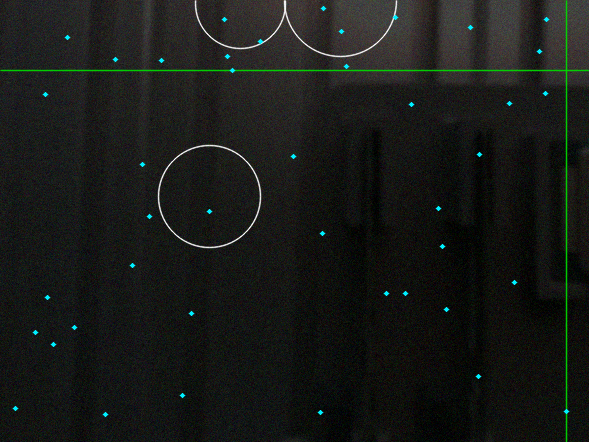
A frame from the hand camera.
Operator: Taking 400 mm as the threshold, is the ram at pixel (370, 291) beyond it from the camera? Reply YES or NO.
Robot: NO.
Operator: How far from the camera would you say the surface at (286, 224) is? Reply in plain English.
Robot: From the lens, the surface at (286, 224) is about 228 mm away.
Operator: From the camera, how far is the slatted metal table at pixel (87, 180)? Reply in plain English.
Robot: The slatted metal table at pixel (87, 180) lies at roughly 233 mm from the camera.
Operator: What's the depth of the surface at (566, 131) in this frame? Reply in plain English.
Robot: The estimated depth of the surface at (566, 131) from the camera is 204 mm.
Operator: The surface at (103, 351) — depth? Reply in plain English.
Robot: Measured from the camera, the surface at (103, 351) is 235 mm away.
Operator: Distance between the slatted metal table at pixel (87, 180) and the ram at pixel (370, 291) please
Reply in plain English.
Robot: From the slatted metal table at pixel (87, 180) to the ram at pixel (370, 291) it is 111 mm.
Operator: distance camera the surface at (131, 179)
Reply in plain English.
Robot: The camera sees the surface at (131, 179) at a depth of 232 mm.
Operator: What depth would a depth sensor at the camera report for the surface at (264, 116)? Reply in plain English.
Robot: The depth of the surface at (264, 116) is 228 mm.
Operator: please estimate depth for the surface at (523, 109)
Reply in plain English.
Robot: Seen from the camera, the surface at (523, 109) lies at a depth of 215 mm.
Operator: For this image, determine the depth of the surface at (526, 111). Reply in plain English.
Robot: The surface at (526, 111) is at a depth of 215 mm.
